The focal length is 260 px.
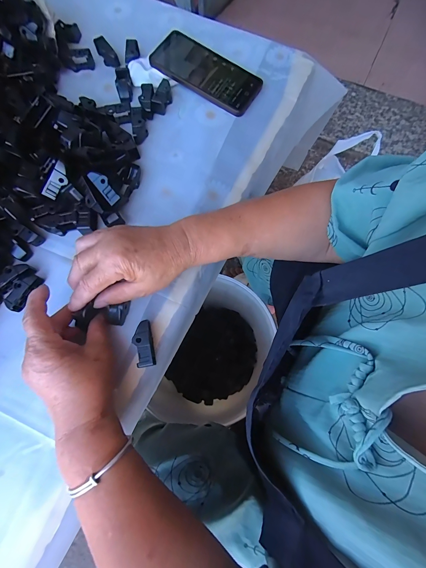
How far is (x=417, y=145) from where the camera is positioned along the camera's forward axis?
0.94 m

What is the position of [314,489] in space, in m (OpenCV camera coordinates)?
(0.070, 0.143, 0.181)

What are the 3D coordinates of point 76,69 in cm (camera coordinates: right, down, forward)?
(-21.9, -34.3, 41.7)

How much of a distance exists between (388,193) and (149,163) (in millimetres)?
301

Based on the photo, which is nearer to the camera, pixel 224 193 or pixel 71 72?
pixel 224 193

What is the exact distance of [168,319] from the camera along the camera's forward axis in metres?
0.31

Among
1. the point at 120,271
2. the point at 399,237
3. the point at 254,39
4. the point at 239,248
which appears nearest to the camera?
the point at 399,237

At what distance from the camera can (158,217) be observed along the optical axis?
1.139 feet

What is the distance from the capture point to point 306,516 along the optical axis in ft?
0.61

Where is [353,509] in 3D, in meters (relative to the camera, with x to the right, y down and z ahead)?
(0.084, 0.135, 0.156)

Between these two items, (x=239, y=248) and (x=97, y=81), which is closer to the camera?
(x=239, y=248)

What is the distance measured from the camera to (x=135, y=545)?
0.630 feet

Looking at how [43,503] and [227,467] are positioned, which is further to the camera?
[227,467]

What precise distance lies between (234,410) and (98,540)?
34.8cm

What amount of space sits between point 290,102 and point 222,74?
113mm

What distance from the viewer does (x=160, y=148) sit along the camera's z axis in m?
0.38

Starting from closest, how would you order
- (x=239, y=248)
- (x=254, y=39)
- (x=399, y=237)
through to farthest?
(x=399, y=237) → (x=239, y=248) → (x=254, y=39)

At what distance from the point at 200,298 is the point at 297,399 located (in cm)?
16.4

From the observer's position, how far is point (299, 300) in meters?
0.25

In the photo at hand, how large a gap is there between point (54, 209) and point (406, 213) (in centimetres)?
36.9

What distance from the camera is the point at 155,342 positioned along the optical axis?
304mm

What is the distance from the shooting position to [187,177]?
36.2 centimetres

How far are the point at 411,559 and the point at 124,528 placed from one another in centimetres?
18.4
